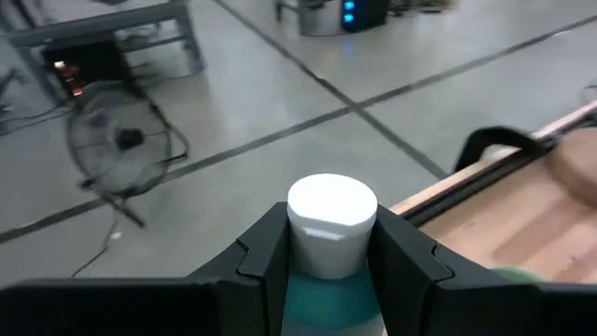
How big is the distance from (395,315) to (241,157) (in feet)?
5.95

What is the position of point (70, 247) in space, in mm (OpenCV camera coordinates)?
(-1098, 369, 1427)

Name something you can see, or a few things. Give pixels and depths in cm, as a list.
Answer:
- white cap (331, 245): 8.8 cm

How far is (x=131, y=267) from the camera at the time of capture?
133.9 centimetres

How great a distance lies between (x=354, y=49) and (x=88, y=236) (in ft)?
8.36

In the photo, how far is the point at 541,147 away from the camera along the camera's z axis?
0.45 m

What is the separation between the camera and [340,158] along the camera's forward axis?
1782mm

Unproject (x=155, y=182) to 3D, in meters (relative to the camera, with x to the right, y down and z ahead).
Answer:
(-0.762, 0.063, 1.582)

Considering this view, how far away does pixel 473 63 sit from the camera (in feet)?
8.26

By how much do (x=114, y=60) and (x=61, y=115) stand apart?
2.212 ft

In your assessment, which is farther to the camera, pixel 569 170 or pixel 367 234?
pixel 569 170

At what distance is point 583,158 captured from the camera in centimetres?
41.4

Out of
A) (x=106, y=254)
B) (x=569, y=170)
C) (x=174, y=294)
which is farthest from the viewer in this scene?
(x=106, y=254)

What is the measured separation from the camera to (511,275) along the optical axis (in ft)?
0.76

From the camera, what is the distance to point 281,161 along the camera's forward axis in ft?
5.87

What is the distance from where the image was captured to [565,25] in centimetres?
294.5

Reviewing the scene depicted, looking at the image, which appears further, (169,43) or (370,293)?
(169,43)

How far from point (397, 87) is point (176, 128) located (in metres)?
1.66
